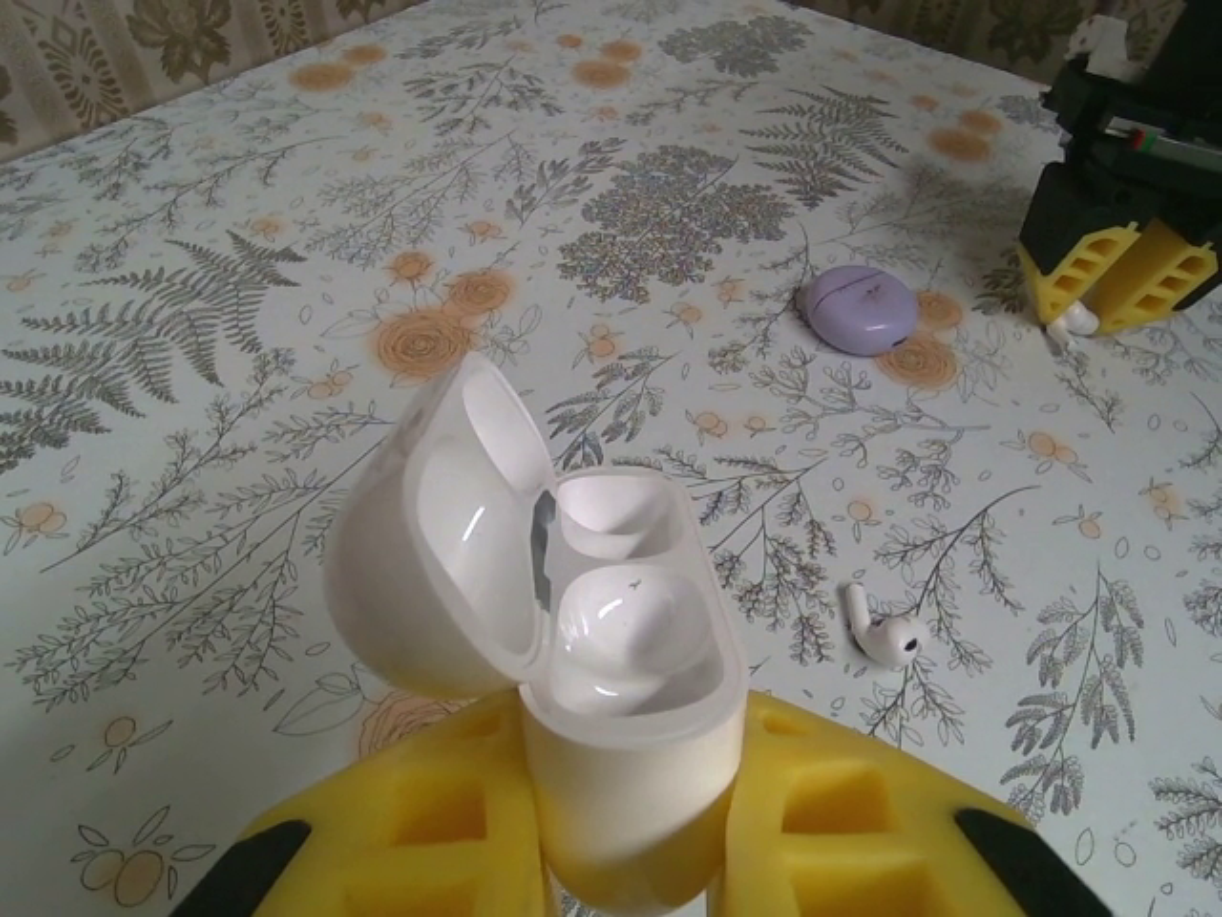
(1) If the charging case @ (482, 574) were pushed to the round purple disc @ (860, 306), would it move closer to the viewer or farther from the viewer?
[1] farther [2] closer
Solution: 1
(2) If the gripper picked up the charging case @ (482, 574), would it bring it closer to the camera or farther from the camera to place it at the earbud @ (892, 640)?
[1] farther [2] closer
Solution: 1
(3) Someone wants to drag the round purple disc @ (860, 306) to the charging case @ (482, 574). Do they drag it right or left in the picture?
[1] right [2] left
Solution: 2
